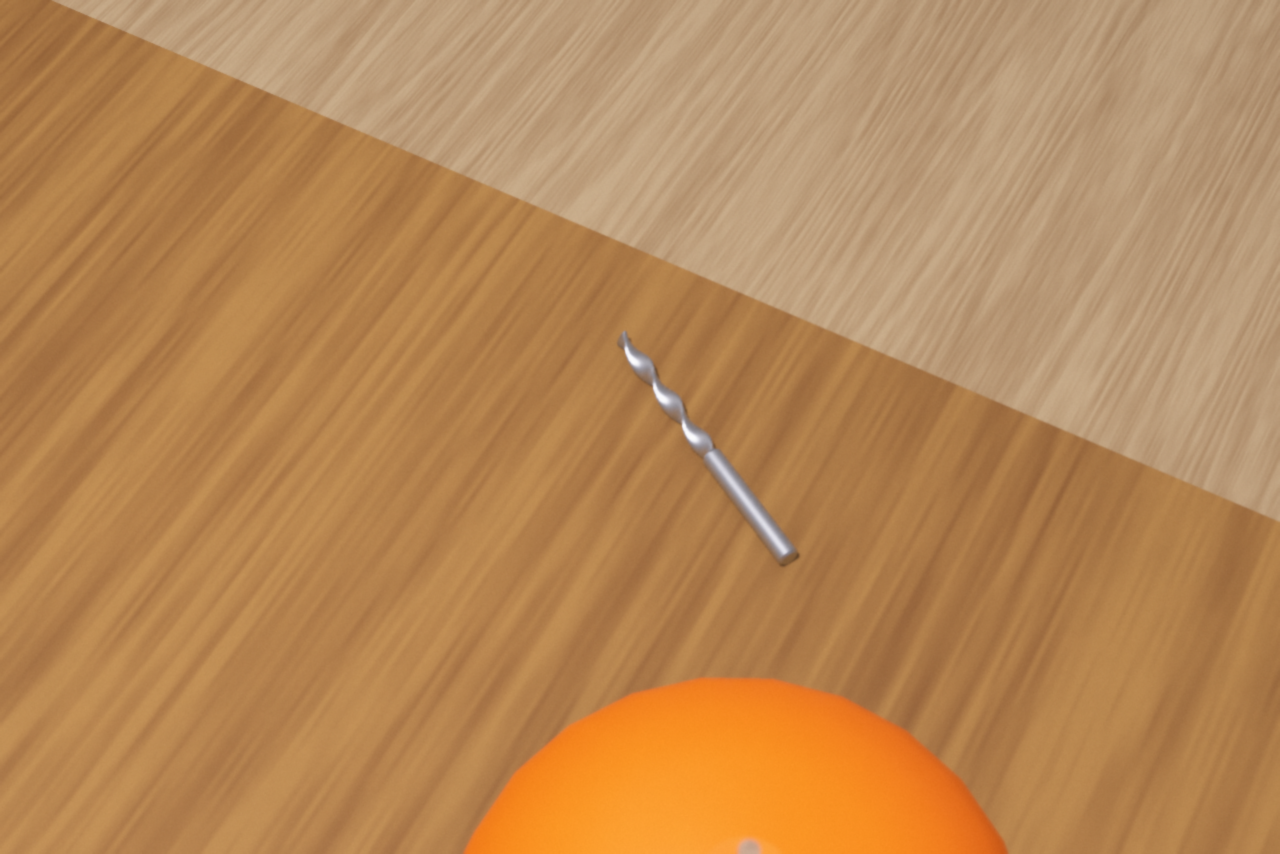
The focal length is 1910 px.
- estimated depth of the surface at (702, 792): 22.1 cm
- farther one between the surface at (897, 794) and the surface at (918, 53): The surface at (918, 53)
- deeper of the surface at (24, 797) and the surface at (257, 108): The surface at (257, 108)
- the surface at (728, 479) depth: 32.1 cm
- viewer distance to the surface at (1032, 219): 35.6 cm
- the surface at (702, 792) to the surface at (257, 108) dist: 20.1 cm
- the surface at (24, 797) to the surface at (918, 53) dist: 21.6 cm
